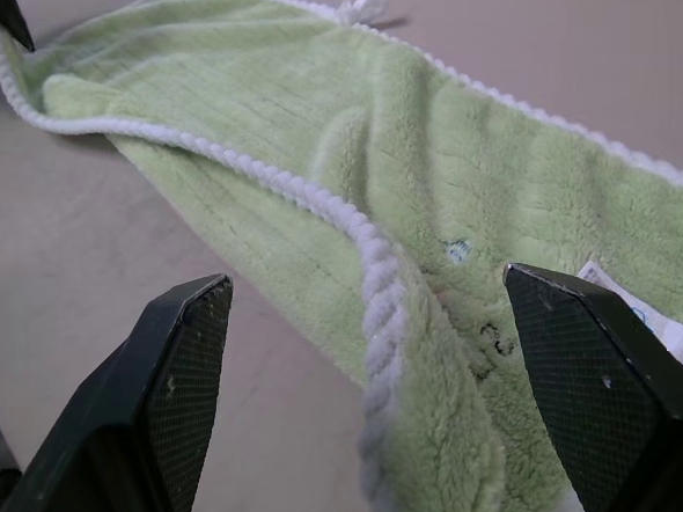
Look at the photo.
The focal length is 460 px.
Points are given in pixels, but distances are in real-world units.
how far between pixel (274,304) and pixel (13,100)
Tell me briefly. Around 241 millimeters.
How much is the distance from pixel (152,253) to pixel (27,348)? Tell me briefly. 64 millimeters
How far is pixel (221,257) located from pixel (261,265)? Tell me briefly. roughly 20 millimeters
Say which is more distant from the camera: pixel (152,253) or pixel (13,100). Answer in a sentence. Pixel (13,100) is the farther one.
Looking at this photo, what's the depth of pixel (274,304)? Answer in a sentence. It's 169 millimeters away.
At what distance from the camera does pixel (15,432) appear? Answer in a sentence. The camera is 166 millimeters from pixel (15,432).
